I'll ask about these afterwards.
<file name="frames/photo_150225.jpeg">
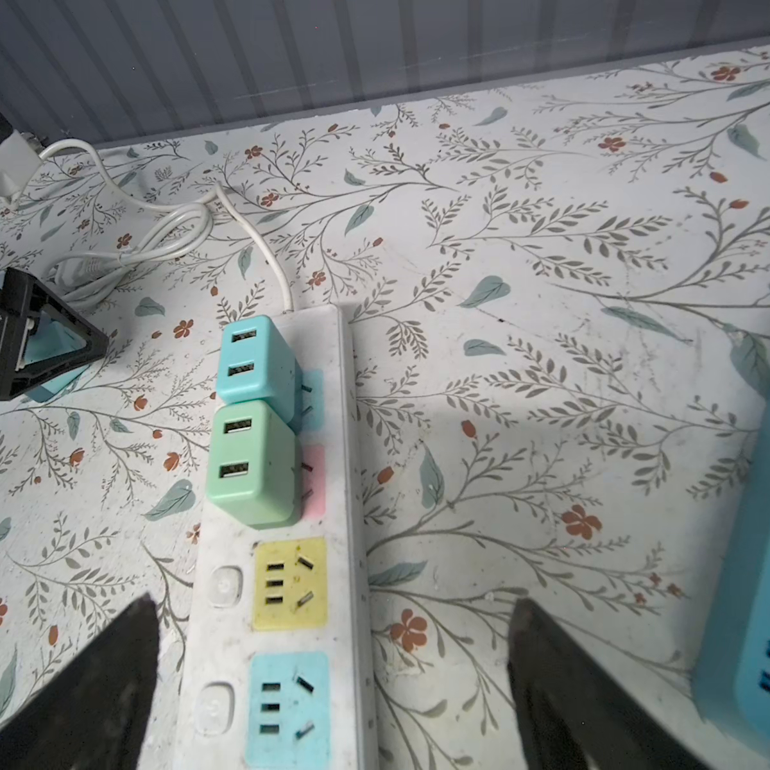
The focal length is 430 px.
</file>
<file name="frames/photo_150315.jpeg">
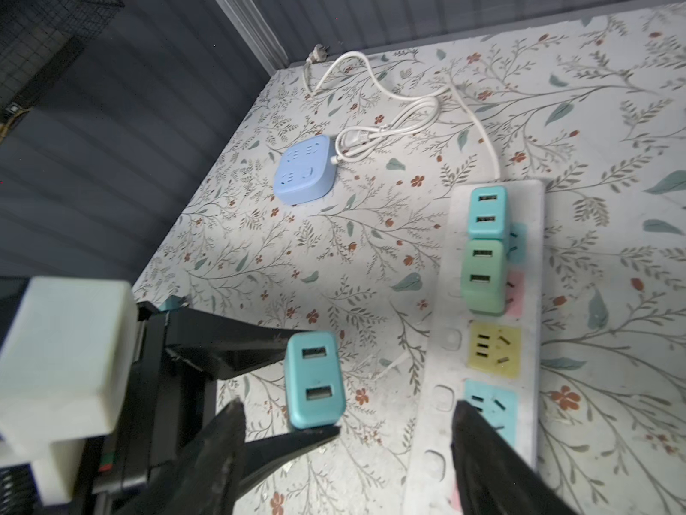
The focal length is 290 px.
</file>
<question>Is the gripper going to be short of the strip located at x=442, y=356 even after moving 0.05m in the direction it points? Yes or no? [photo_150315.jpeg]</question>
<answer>Yes.</answer>
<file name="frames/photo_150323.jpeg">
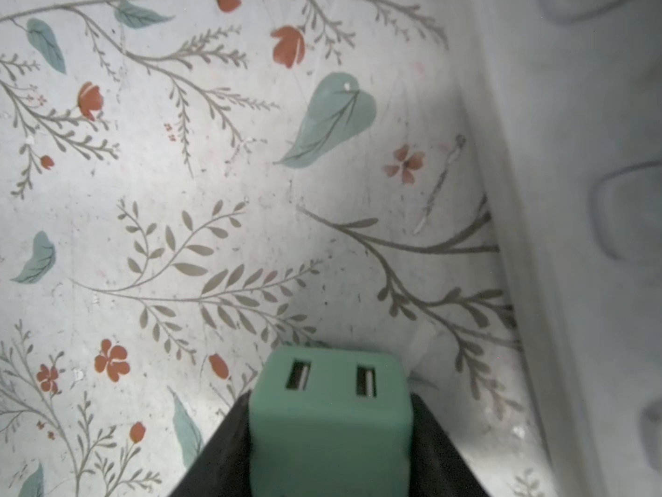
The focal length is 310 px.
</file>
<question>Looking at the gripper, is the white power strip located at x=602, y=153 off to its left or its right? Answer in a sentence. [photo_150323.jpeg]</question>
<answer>Measured against the claw, the white power strip located at x=602, y=153 lies right.</answer>
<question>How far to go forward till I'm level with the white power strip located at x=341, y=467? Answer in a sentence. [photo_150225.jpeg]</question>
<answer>Ignoring sideways offset, the white power strip located at x=341, y=467 is ahead of the fingertips along the tool axis by 0.104m.</answer>
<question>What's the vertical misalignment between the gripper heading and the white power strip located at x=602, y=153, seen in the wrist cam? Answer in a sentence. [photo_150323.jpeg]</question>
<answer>For the arm to point straight at the white power strip located at x=602, y=153, its up/down shift in the gripper's own frame is 0.074m up.</answer>
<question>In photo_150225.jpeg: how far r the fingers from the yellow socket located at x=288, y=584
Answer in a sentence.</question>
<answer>Measured at the fingertips, my distance to the yellow socket located at x=288, y=584 is 0.101m.</answer>
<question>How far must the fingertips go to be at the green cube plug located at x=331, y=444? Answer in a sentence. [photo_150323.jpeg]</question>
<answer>The distance separating the green cube plug located at x=331, y=444 from the fingertips is 0.020m.</answer>
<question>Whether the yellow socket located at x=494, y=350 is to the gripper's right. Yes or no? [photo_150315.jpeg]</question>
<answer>Yes.</answer>
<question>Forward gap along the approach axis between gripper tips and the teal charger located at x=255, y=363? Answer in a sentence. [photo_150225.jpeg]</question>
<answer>Along the tool axis, the teal charger located at x=255, y=363 sits beyond the tool tip by 0.111m.</answer>
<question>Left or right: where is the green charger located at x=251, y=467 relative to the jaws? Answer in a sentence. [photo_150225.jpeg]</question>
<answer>The green charger located at x=251, y=467 lies to the gripper's left.</answer>
